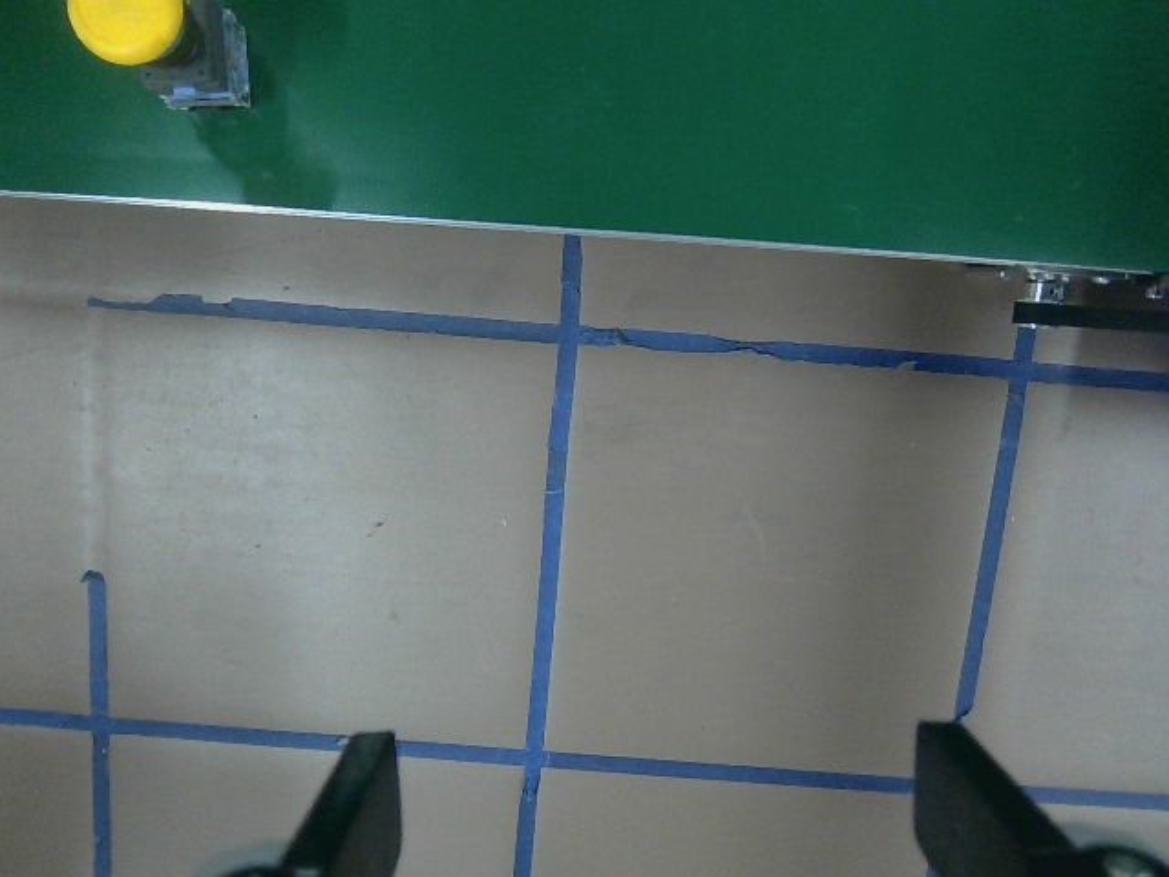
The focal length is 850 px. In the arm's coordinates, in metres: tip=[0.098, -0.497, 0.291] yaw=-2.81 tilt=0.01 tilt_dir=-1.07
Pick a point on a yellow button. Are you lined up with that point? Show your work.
Yellow button: at (123, 31)
Spot straight below the gripper: (613, 491)
Gap right in the image ≈ -0.170 m
Gap up in the image ≈ 0.190 m
Image right, in the arm's axes = (cos(yaw), sin(yaw)) = (cos(-2.81), sin(-2.81)) = (-0.946, -0.326)
Image up, in the arm's axes = (-sin(yaw), cos(yaw)) = (0.326, -0.946)
Move = gap right · image right + gap up · image up = -0.170 · (-0.946, -0.326) + 0.190 · (0.326, -0.946) = (0.223, -0.124) m
Goal = tip + move = (0.098, -0.497) + (0.223, -0.124) = (0.321, -0.621) m
Length of the move = √(0.223² + (-0.124)²) = 0.255 m
Lined up (within 0.02 m)? 0.255 ≥ 0.02, so no
